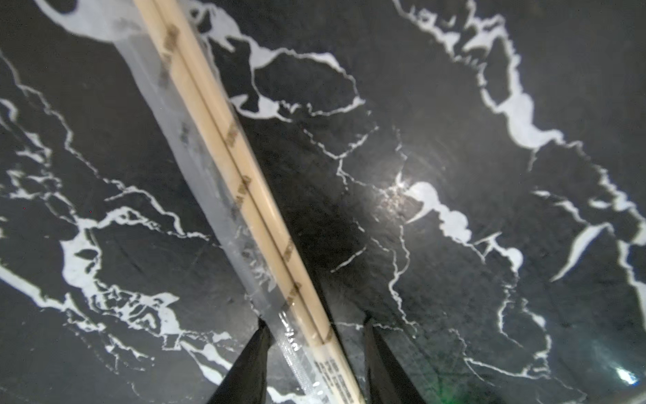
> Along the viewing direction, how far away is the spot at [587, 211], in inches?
3.1 in
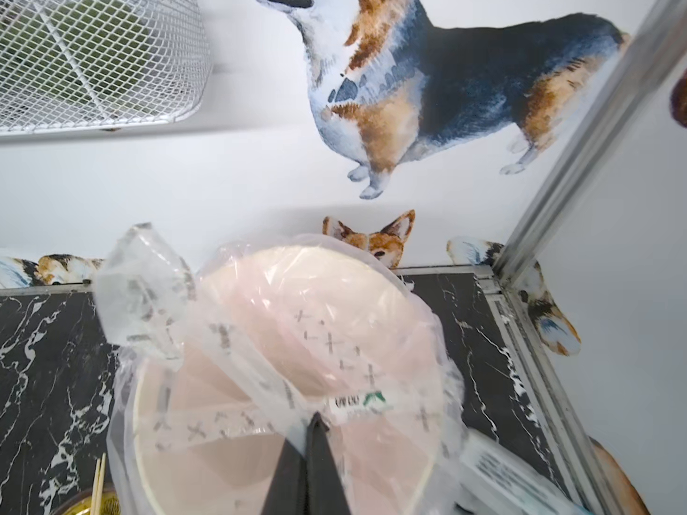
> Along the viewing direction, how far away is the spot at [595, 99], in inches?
16.0 in
